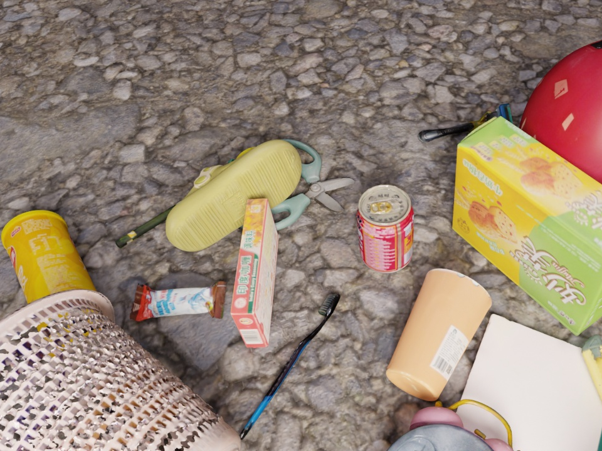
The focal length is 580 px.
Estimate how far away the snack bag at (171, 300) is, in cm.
66.7
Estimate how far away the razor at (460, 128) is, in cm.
83.6
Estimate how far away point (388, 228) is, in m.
0.646
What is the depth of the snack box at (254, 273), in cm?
65.9
